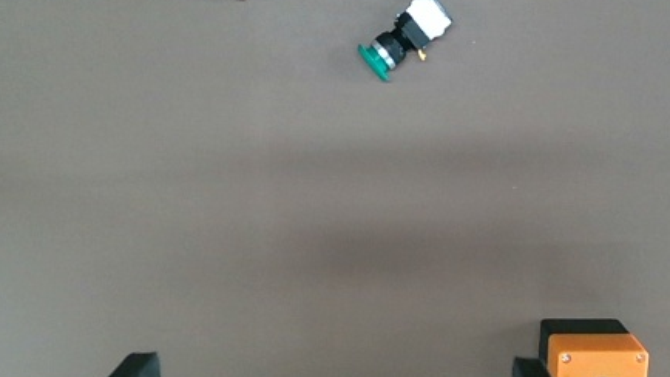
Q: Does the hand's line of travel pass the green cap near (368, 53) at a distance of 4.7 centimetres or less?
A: No
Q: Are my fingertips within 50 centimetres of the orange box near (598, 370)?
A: Yes
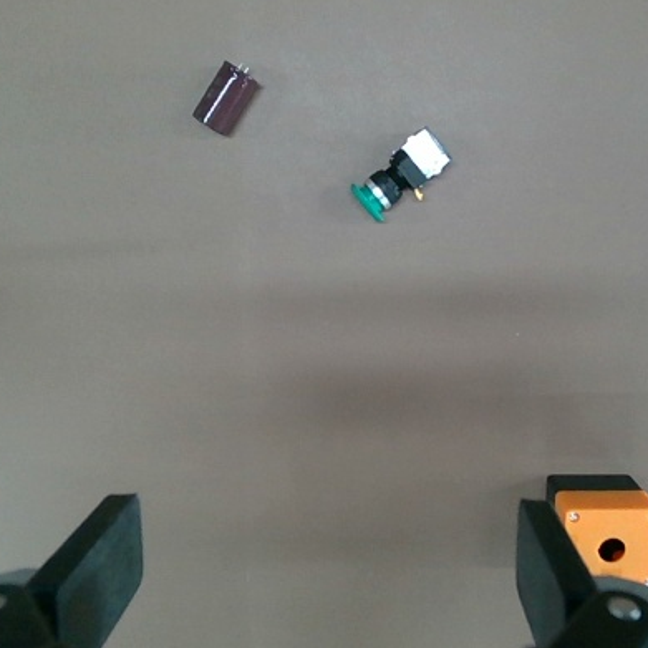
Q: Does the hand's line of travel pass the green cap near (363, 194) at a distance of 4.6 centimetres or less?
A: No
